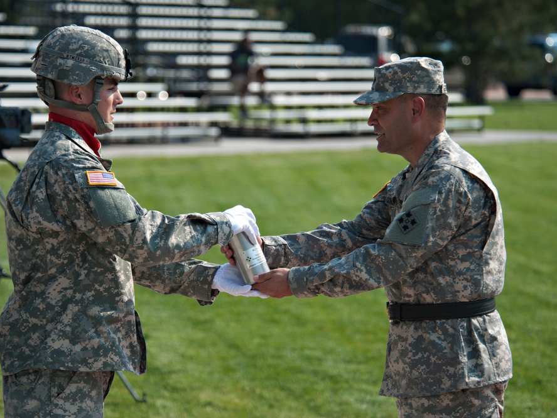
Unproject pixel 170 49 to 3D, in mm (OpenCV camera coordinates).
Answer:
(-2755, -4068, 39272)

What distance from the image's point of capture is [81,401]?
622 cm

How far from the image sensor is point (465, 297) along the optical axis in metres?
6.47

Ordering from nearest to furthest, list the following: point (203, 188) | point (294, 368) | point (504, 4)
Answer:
1. point (294, 368)
2. point (203, 188)
3. point (504, 4)

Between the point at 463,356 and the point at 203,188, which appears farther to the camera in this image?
the point at 203,188

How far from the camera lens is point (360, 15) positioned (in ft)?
202

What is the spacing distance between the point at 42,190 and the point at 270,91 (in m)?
34.1

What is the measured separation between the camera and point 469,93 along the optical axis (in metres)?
68.5

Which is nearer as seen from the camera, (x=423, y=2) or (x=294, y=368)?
(x=294, y=368)

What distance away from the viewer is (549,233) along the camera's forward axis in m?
22.0

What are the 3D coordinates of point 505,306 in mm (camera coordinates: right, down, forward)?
(2336, 1003, 15883)

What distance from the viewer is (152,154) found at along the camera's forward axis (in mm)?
28211

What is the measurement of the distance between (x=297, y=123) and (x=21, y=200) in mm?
31091

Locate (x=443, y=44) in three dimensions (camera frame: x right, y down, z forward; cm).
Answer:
(781, -775, 7290)

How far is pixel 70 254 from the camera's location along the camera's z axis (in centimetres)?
618

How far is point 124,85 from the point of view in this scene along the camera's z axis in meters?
33.9

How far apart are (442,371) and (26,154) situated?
69.3ft

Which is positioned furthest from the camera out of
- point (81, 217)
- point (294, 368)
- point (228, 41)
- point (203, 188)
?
point (228, 41)

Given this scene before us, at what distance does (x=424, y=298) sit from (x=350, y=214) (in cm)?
1603

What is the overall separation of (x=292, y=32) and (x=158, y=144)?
63.0ft

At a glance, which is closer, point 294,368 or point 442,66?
point 442,66

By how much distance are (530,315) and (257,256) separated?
27.1 ft

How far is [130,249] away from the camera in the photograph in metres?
6.09
